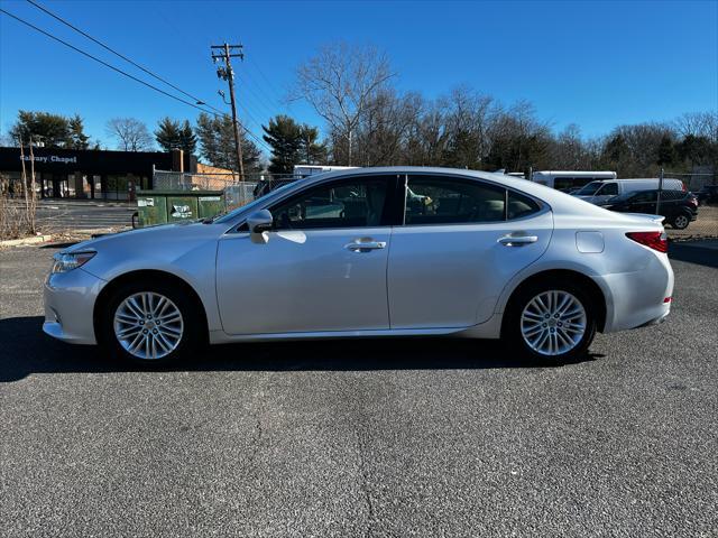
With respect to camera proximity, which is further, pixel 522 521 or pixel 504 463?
pixel 504 463

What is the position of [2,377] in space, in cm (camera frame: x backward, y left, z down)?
(-415, 283, 86)

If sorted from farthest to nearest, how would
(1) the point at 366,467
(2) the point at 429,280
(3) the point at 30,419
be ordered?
(2) the point at 429,280 > (3) the point at 30,419 > (1) the point at 366,467

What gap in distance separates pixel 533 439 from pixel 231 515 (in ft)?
5.87

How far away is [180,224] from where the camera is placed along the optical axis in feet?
14.9

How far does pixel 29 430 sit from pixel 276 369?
1.74 metres

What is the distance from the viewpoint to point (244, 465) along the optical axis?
286 cm

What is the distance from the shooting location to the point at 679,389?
153 inches

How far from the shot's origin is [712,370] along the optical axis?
4285 mm

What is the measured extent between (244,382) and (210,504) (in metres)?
1.54

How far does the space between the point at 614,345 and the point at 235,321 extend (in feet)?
11.4

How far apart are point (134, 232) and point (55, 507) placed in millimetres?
2398

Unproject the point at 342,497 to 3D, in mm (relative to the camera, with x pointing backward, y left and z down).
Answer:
(-2580, 80, 1129)

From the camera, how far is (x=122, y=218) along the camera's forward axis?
26.9 meters

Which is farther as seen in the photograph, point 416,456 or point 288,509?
point 416,456

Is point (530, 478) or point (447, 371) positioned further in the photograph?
point (447, 371)

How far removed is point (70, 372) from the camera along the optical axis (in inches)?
167

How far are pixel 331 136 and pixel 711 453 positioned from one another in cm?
4385

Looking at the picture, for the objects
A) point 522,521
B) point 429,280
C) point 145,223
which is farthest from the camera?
point 145,223

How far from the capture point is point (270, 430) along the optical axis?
326 cm

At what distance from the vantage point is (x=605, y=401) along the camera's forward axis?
3.68m

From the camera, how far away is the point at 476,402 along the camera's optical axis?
12.0 ft

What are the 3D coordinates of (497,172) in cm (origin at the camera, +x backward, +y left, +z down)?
(-470, -125, -87)
